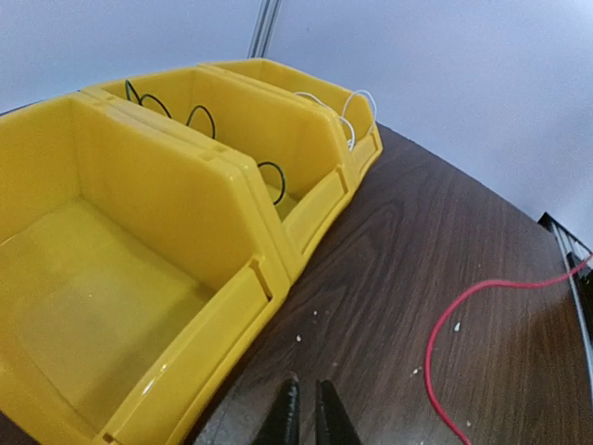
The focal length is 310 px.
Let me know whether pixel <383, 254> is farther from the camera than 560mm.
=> No
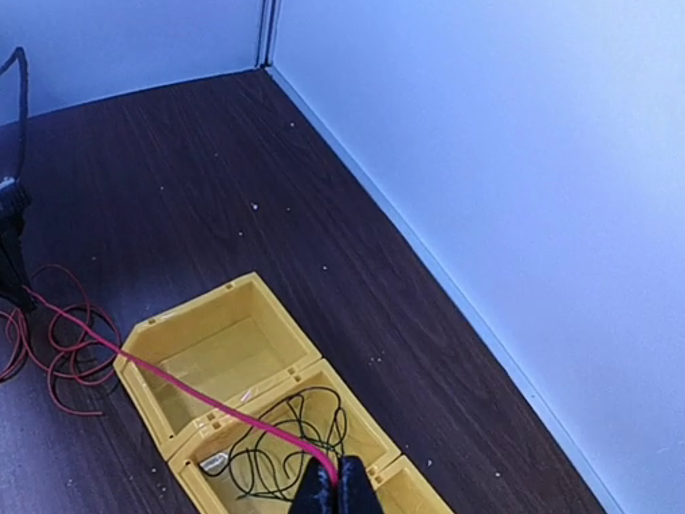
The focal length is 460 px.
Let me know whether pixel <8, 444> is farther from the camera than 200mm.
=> Yes
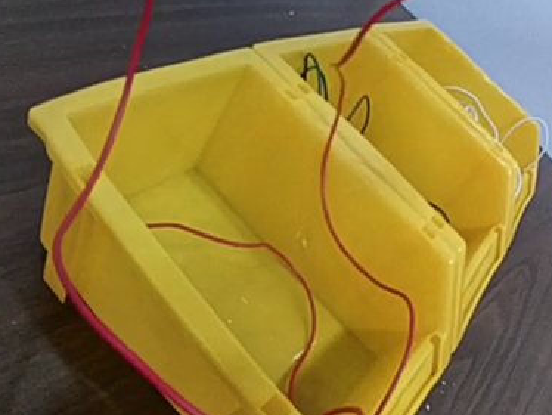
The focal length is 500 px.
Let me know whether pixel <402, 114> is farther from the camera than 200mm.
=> Yes
